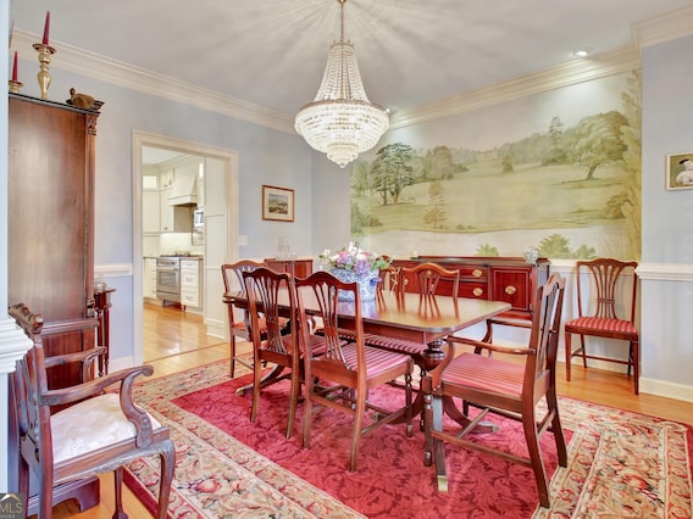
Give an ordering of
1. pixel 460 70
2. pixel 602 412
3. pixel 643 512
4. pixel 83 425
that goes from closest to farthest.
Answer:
pixel 83 425, pixel 643 512, pixel 602 412, pixel 460 70

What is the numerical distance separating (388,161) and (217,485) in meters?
4.11

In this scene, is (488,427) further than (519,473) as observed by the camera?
Yes

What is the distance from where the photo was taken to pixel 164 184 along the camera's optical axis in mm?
7519

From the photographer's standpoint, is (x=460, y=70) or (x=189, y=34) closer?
(x=189, y=34)

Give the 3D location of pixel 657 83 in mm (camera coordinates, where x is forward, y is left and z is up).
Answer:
(2931, -2374, 1350)

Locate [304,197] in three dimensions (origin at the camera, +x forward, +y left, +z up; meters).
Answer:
(5.43, 0.62, 0.90)

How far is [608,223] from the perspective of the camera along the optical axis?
3492mm

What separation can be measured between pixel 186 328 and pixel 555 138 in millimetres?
5106

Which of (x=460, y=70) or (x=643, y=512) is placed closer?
(x=643, y=512)

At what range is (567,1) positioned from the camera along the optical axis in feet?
8.69

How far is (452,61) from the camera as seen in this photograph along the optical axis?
11.5ft

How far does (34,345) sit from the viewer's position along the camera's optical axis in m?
1.11

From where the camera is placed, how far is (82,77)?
129 inches

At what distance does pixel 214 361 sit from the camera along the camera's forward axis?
3741 millimetres

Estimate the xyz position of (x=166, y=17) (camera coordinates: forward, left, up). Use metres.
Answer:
(2.75, 1.34, 1.80)

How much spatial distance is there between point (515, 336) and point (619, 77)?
2628 millimetres

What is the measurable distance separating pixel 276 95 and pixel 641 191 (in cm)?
370

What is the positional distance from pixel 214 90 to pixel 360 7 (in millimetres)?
2116

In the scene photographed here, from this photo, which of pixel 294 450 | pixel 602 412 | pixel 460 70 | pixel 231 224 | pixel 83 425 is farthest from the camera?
pixel 231 224

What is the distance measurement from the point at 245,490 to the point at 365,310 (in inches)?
43.8

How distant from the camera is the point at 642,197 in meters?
3.00

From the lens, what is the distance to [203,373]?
3355 mm
